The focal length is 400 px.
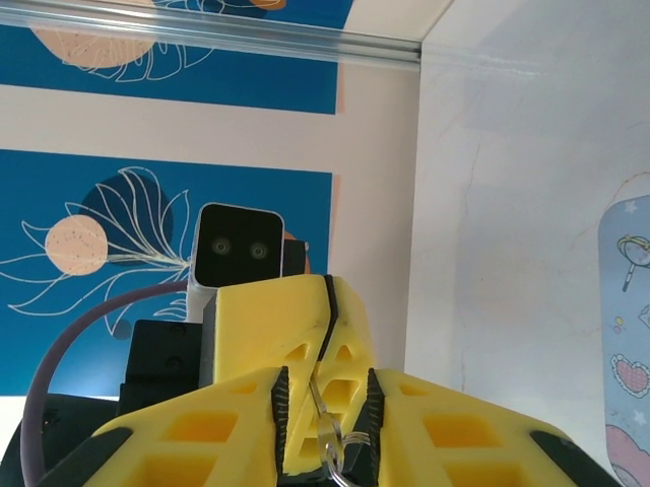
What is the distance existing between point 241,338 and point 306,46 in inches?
28.04

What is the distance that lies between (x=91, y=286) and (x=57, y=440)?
0.56 metres

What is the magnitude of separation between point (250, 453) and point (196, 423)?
17 millimetres

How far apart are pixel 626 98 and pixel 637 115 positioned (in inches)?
0.68

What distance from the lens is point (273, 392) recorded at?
81 millimetres

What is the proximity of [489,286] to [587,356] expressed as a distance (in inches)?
5.65

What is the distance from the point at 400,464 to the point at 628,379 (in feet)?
0.55

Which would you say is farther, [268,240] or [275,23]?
[275,23]

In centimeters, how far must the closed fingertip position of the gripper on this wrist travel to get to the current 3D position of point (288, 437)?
3.4

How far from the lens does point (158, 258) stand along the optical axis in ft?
2.26

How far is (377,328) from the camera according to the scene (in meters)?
0.74

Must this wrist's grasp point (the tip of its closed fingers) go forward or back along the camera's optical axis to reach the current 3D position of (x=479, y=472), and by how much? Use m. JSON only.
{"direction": "back", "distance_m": 0.035}

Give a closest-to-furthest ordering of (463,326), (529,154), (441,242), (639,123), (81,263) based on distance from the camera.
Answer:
(639,123) < (529,154) < (463,326) < (441,242) < (81,263)

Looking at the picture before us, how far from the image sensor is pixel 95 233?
2.215 feet

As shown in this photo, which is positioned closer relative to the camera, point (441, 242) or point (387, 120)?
point (441, 242)

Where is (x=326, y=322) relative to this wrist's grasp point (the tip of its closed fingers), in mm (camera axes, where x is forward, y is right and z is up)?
(5, 0, 14)

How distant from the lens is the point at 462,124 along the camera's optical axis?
50.8cm

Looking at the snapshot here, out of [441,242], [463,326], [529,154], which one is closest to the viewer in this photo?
[529,154]

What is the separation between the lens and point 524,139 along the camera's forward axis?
14.93 inches

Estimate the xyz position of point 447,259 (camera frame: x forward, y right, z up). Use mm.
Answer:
(529, 167, -23)

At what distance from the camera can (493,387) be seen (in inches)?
16.03

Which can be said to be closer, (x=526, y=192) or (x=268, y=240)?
(x=268, y=240)

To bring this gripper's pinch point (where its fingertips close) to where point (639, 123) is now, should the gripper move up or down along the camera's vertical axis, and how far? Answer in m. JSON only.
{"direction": "up", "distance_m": 0.112}

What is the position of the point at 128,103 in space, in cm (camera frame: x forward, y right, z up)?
(68.1, -33.3, 23.8)

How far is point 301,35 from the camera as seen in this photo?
2.285ft

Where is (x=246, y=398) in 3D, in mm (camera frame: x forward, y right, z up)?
(74, -14, -29)

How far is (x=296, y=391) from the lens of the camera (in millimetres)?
107
